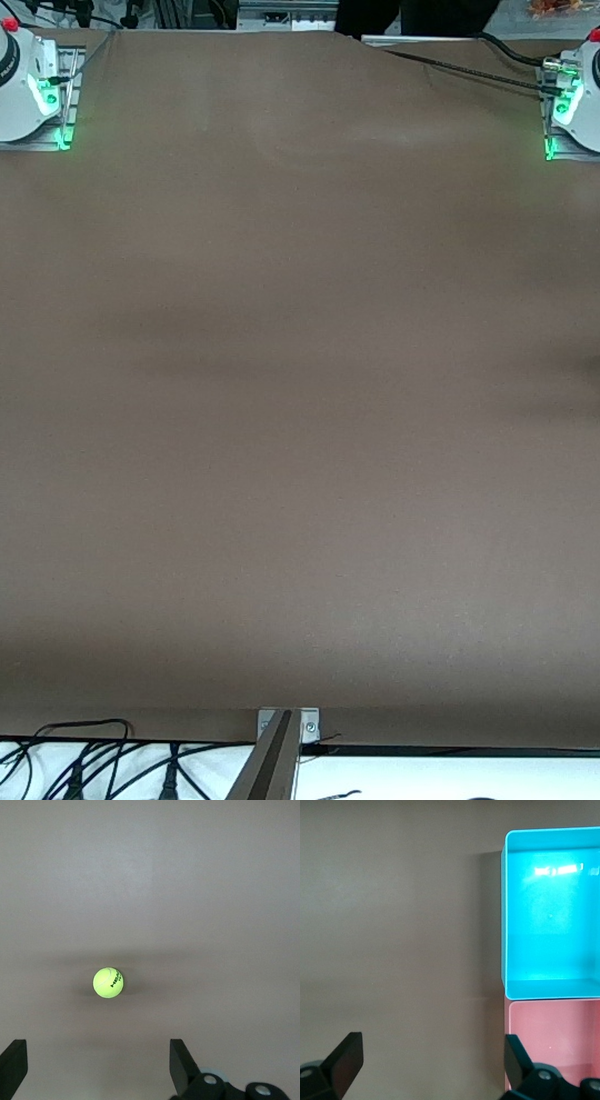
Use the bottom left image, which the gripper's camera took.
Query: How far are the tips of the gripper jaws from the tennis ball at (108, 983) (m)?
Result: Something like 0.316 m.
